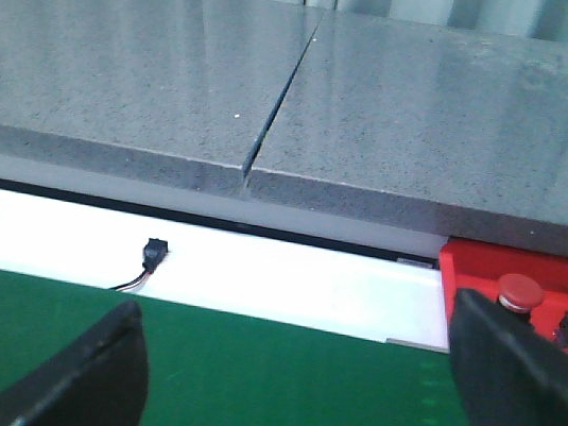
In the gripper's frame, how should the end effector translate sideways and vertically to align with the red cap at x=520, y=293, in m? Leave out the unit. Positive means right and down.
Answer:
+0.187, +0.165
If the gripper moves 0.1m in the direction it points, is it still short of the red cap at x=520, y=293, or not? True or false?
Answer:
true
